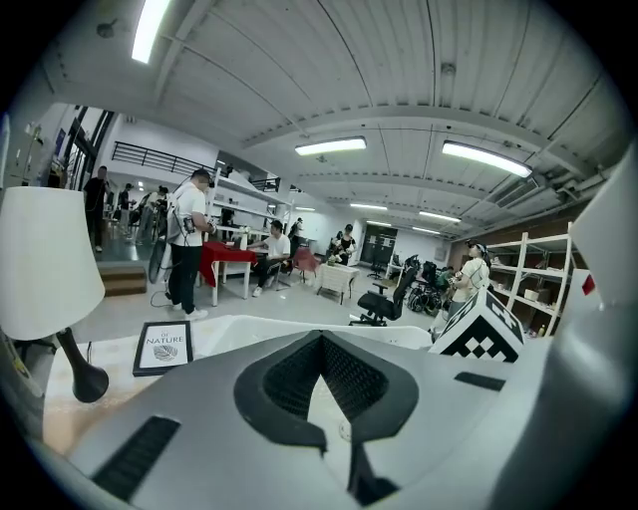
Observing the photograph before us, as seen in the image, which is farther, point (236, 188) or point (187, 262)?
point (236, 188)

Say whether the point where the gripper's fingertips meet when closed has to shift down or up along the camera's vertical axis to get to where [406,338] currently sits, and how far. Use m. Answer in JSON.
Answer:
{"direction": "down", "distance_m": 0.107}

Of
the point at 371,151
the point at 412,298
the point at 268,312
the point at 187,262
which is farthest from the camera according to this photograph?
the point at 412,298

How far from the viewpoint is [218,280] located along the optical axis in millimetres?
2426

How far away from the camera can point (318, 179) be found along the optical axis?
379.9 cm

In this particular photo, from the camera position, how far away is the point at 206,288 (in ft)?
6.675

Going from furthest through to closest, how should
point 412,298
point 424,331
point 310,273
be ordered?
point 310,273 > point 412,298 > point 424,331

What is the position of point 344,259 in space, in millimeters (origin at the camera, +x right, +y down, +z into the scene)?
(549, 35, 3187)

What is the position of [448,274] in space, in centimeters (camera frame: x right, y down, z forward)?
(431.5, 55.3, 411.4)

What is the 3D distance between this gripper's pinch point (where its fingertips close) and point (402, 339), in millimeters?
237

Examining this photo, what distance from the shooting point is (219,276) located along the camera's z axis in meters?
2.411

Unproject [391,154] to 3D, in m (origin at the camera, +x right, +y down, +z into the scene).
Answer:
(1.293, -1.842, 2.229)

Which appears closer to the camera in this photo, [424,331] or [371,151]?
[424,331]

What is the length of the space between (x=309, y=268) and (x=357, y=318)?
1664 millimetres

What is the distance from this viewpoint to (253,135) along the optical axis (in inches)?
91.16

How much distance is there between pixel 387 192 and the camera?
12.835 feet

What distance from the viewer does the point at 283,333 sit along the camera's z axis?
207 mm

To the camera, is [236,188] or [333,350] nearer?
[333,350]

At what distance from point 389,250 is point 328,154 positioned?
144.38 inches

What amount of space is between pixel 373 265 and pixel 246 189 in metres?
4.430

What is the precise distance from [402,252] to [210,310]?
551.1 cm

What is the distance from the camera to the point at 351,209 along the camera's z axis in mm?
4775

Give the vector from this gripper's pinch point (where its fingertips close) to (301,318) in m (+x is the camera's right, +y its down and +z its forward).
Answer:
(-0.246, 0.787, 1.892)

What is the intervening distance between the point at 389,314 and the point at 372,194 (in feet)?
12.542

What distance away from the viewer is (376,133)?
1.813 metres

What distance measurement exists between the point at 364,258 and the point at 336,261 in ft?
8.392

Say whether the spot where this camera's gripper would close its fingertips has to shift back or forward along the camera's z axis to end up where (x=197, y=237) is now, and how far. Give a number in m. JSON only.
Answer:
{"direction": "forward", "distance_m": 1.198}
